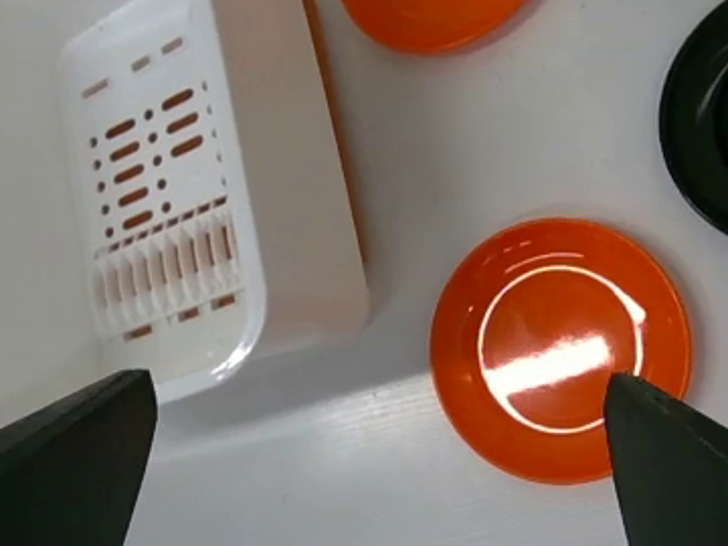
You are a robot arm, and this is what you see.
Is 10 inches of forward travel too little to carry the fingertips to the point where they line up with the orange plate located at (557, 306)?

Nope.

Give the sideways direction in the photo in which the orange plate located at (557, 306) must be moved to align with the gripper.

left

